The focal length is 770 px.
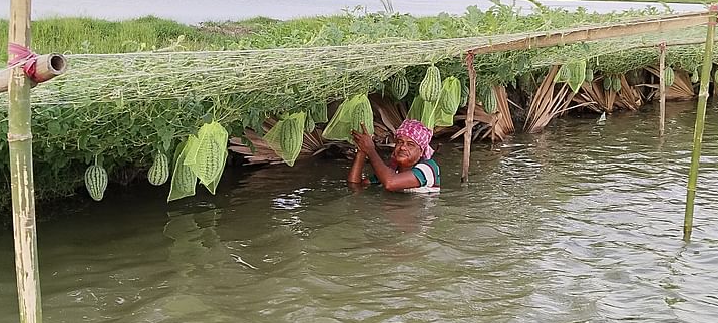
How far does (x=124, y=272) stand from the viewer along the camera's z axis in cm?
526

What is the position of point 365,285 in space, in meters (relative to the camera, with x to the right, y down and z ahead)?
(0.04, 0.82, 5.16)

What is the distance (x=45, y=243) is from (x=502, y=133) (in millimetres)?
6782

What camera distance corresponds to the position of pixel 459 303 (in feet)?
16.1

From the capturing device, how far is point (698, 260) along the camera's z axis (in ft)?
19.2

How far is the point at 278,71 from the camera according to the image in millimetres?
5604

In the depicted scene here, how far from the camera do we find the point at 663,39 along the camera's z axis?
451 inches

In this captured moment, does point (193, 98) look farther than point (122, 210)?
No

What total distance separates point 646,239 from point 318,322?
317 cm

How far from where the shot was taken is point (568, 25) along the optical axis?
8690mm

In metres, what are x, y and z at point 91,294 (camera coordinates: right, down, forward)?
(-1.67, 0.83, 4.87)

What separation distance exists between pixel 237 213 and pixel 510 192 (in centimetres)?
288

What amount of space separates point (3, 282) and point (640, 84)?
12.6 meters

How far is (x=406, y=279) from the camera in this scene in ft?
17.4

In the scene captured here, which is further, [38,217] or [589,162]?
[589,162]

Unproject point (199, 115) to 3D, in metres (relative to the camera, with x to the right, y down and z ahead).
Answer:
(-1.17, -0.33, 5.64)

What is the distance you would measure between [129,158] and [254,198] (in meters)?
1.45

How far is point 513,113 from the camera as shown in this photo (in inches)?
471

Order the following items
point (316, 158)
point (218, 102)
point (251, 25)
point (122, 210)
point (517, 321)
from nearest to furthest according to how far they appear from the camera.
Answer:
point (517, 321) → point (218, 102) → point (122, 210) → point (316, 158) → point (251, 25)

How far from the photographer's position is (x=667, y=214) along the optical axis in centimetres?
716

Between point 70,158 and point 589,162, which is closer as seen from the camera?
point 70,158

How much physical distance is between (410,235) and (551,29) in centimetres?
275

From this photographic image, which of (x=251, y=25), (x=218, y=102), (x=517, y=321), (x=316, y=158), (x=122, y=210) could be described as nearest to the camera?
(x=517, y=321)
